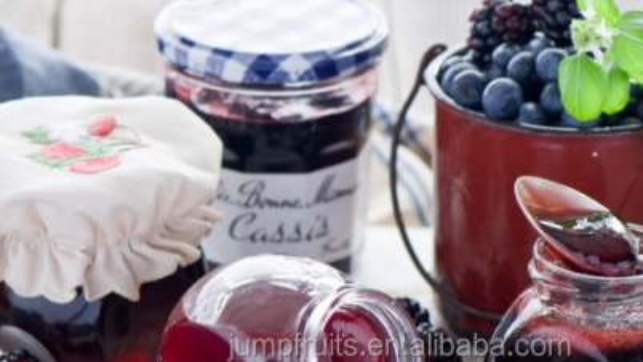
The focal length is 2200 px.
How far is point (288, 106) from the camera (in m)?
0.800
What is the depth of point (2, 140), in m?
0.750
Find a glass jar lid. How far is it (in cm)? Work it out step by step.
Location: (271, 32)
Edges: (155, 32), (387, 34)
Size in the image = √((387 − 155)² + (34 − 32)²) = 232 px
Actual size ≈ 8.6 cm
Distance from the camera = focal length × actual size / size in the image = 2200 × 8.6 / 232 = 81.6 cm
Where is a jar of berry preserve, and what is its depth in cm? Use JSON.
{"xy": [280, 111], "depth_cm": 79.9}
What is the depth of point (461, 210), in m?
0.801
